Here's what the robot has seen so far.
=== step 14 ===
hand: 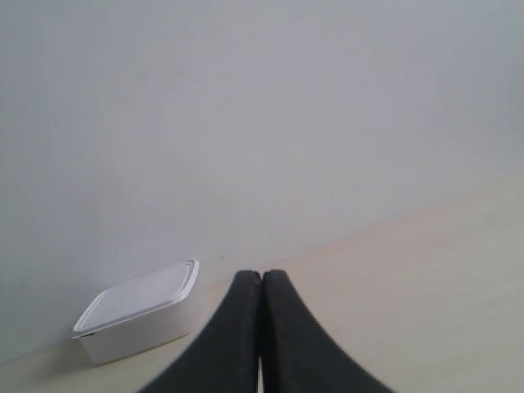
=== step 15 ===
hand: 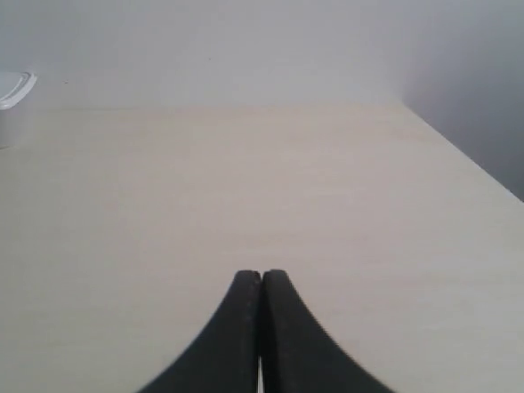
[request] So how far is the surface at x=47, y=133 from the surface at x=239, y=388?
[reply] 61.1 centimeters
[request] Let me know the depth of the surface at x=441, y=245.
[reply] 44.7 centimeters
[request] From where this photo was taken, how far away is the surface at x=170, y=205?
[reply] 47.3 centimeters
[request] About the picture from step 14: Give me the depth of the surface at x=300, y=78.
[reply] 63.1 centimeters
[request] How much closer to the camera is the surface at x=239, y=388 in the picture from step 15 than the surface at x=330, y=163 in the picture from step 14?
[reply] 61.3 centimeters
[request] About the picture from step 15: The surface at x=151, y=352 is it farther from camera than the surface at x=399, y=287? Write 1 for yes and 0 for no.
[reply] 0
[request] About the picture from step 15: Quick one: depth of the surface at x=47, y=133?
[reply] 59.3 centimeters
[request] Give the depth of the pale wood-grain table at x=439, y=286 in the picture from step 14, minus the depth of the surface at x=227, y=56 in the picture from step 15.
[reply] -11.8 centimeters
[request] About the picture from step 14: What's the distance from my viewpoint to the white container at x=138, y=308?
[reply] 63.4 centimeters
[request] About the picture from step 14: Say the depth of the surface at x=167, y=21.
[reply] 59.2 centimeters
